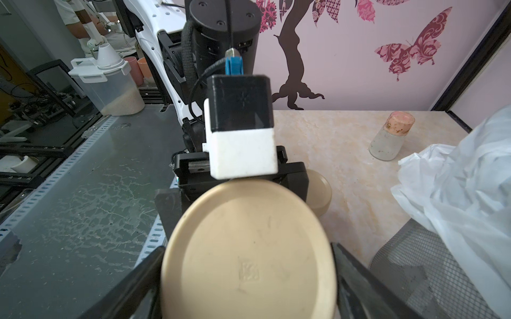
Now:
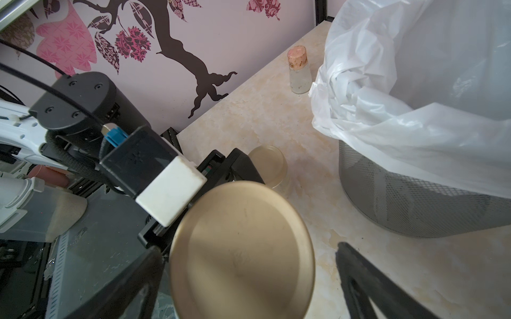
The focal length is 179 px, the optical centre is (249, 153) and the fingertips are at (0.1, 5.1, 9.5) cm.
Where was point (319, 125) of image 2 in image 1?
[404, 196]
